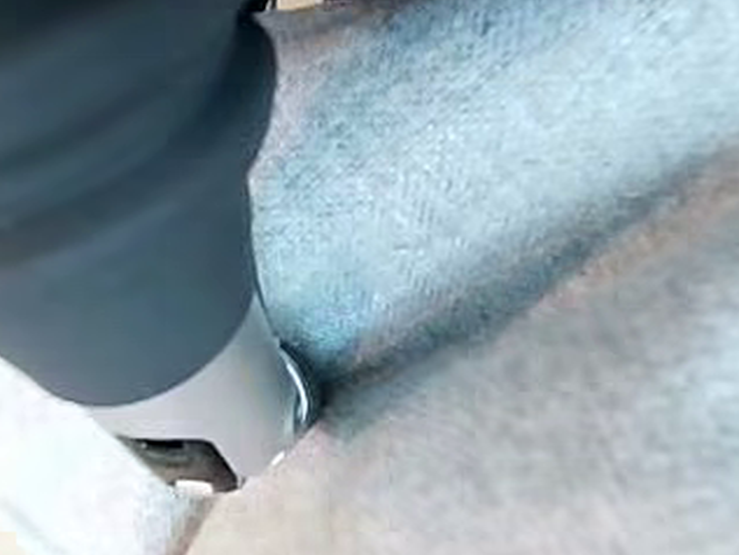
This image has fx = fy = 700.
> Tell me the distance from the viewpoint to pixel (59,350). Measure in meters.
Somewhere near 0.075 m.
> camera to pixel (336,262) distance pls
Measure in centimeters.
Estimated at 10.5 cm.
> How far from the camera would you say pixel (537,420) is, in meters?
The depth is 0.107 m.
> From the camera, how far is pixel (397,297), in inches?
Estimated at 4.2 in.
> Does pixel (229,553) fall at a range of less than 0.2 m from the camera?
Yes.
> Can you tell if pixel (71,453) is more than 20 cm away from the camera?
No.
